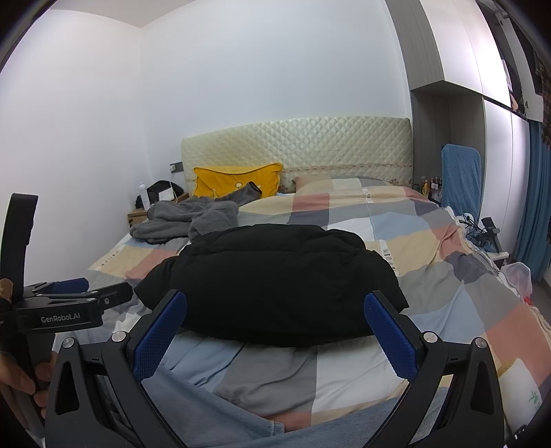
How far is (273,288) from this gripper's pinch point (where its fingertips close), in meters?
0.226

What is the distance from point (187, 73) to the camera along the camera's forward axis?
132.3 cm

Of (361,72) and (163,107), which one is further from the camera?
(163,107)

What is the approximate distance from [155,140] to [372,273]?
6.575 feet

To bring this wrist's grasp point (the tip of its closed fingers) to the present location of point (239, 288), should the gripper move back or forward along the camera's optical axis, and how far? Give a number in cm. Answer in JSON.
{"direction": "forward", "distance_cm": 22.4}

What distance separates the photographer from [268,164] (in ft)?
4.507

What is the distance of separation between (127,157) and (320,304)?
6.227ft

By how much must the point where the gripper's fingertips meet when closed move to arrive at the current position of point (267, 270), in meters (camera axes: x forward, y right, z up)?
(0.238, -0.012, -0.035)

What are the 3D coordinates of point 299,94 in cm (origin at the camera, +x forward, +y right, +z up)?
(128.9, 18.7, 96.8)

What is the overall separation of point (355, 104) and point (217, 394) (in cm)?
167.2

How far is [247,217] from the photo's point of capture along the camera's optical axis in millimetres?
1021

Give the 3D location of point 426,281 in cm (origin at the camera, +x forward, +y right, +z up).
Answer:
(44.1, 40.4, -13.7)

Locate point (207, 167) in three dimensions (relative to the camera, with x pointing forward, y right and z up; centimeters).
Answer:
(145.6, -48.9, 45.3)

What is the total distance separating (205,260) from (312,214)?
66.0cm

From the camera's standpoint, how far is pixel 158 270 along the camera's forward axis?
43.2cm

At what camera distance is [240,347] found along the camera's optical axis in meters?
0.375

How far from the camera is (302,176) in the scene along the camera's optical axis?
1.384 m

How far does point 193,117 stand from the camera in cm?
147.9

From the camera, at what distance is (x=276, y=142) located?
1.388m

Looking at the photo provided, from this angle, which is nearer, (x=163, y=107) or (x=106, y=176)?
(x=106, y=176)

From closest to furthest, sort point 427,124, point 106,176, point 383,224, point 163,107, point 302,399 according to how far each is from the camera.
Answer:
point 302,399 < point 383,224 < point 427,124 < point 106,176 < point 163,107

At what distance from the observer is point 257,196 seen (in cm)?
122.7

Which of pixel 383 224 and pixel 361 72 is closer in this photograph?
pixel 383 224

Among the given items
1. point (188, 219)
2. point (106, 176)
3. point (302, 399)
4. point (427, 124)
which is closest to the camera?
point (302, 399)

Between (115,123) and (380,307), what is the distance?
2006 mm

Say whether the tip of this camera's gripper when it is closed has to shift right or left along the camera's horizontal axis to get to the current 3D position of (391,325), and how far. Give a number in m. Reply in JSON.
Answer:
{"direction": "right", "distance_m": 0.055}

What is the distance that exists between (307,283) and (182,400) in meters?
0.305
